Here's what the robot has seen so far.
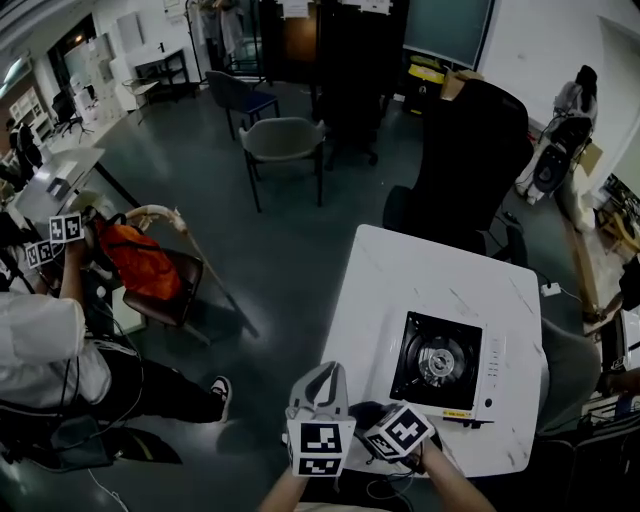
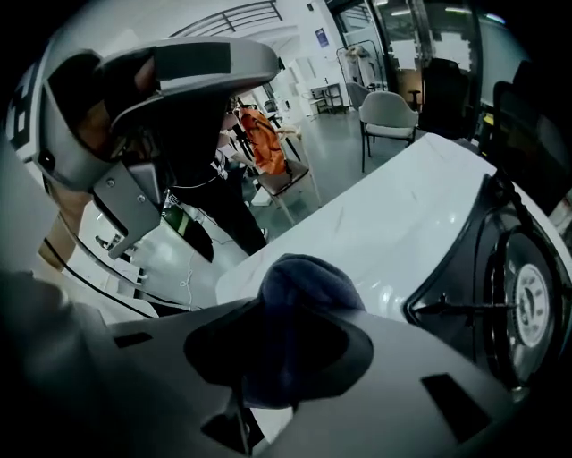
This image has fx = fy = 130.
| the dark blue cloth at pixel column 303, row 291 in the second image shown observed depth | 97 millimetres. |
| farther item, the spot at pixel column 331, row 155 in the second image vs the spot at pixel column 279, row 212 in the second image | The spot at pixel column 331, row 155 in the second image. |
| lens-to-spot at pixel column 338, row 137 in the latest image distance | 1847 millimetres. |
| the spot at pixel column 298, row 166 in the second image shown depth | 963 millimetres. |
